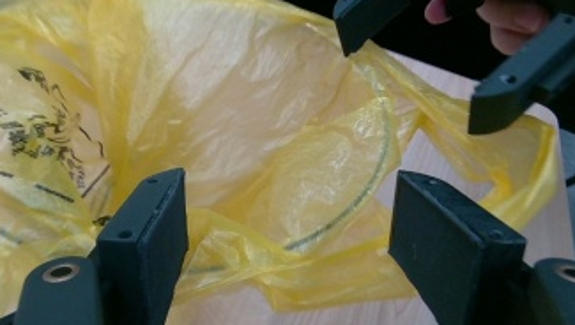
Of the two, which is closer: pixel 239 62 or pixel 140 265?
pixel 140 265

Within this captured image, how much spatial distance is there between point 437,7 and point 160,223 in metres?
0.191

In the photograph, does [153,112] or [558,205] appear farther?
[558,205]

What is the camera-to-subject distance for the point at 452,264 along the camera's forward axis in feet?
0.246

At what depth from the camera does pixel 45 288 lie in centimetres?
5.8

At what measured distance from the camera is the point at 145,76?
0.525 feet

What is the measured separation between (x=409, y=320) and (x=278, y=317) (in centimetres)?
9.1

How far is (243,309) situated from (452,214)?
0.199 metres

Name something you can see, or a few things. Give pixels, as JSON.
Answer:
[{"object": "clear round container", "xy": [342, 218]}]

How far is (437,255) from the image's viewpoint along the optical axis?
0.080 meters

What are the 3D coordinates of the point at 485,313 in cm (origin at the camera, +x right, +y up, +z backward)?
(3.5, -2.7, -7.1)

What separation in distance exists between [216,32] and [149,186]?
106 millimetres

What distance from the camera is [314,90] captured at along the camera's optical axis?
179 millimetres

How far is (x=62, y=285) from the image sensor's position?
5.9cm

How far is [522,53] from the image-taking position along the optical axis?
0.423 feet

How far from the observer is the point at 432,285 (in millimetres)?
82

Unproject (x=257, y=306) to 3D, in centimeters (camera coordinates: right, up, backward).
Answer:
(-2.0, -9.6, -24.9)

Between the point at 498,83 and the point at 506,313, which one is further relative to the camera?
the point at 498,83
